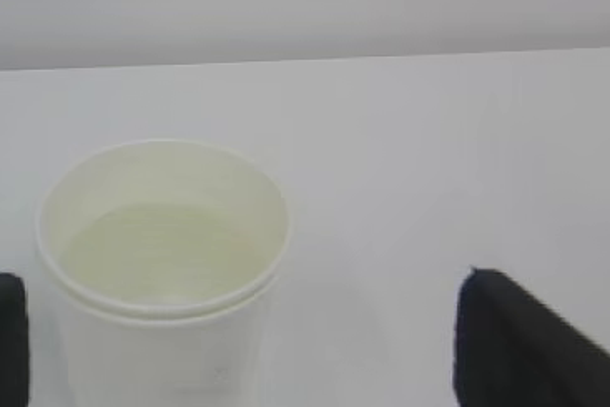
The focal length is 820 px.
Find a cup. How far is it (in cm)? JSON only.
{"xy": [163, 235], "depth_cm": 26.3}
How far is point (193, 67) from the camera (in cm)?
47.9
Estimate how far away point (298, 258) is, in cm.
34.6
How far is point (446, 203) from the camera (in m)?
0.38
